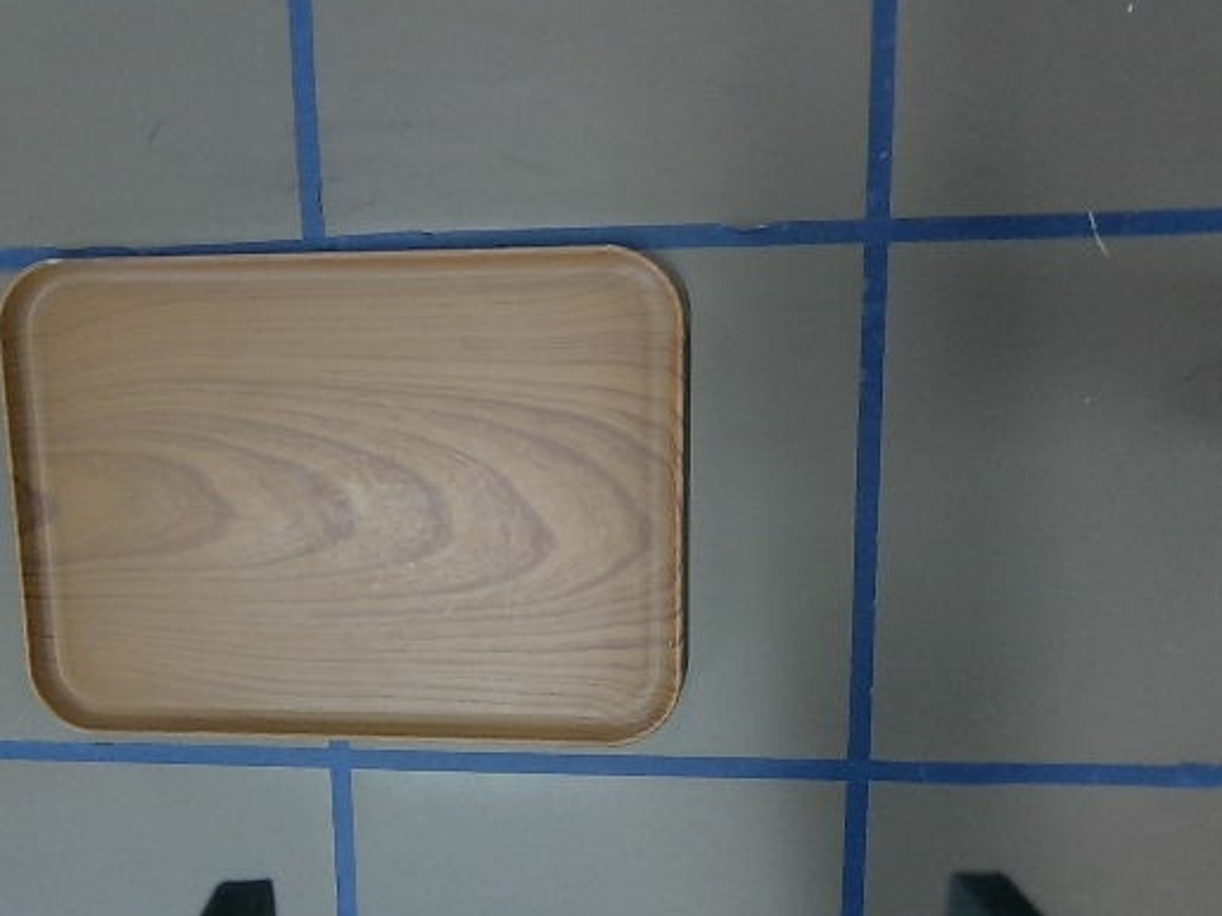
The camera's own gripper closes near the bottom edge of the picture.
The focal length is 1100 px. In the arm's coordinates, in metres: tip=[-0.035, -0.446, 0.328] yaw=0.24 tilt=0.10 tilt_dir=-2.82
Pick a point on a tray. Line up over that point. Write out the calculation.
Tray: at (345, 494)
Where the gripper would land: (628, 547)
Error right in the picture ≈ -0.128 m
Error up in the picture ≈ 0.025 m
Picture right, in the arm's axes = (cos(yaw), sin(yaw)) = (cos(0.24), sin(0.24)) = (0.971, 0.238)
Picture up, in the arm's axes = (-sin(yaw), cos(yaw)) = (-0.238, 0.971)
Move = error right * picture right + error up * picture up = -0.128 * (0.971, 0.238) + 0.025 * (-0.238, 0.971) = (-0.130, -0.006) m
New position = tip + move = (-0.035, -0.446) + (-0.130, -0.006) = (-0.165, -0.452) m
Distance to move = sqrt((-0.130)^2 + (-0.006)^2) = 0.130 m
Lined up already (within 0.02 m)? 0.130 >= 0.02, so no
